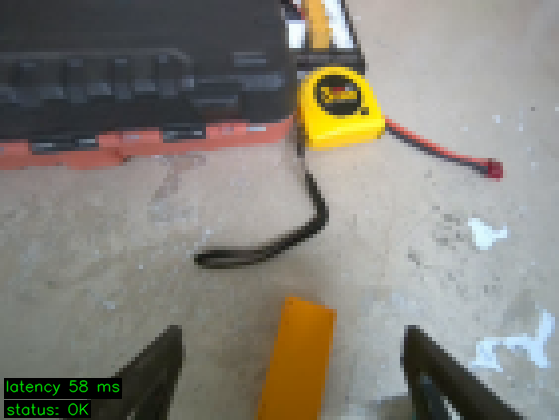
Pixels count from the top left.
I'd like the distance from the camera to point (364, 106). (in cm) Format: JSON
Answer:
{"estimate_cm": 16.3}
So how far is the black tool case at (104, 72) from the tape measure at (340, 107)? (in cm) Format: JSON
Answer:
{"estimate_cm": 13.6}
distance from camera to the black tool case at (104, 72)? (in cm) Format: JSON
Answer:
{"estimate_cm": 12.2}
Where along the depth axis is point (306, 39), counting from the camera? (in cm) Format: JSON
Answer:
{"estimate_cm": 20.1}
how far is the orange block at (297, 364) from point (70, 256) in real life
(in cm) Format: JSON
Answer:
{"estimate_cm": 14.3}
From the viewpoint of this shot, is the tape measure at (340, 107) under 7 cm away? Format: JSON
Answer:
{"estimate": false}
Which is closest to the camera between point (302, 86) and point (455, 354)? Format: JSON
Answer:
{"estimate": "point (455, 354)"}
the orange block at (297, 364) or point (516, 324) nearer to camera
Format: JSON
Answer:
{"estimate": "orange block at (297, 364)"}
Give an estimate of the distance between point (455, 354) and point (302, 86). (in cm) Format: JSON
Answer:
{"estimate_cm": 18.6}
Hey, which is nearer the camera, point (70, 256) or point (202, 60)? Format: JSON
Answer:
{"estimate": "point (202, 60)"}
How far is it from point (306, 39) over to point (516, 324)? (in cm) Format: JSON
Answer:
{"estimate_cm": 24.7}
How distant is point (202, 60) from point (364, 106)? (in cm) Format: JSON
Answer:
{"estimate_cm": 10.8}
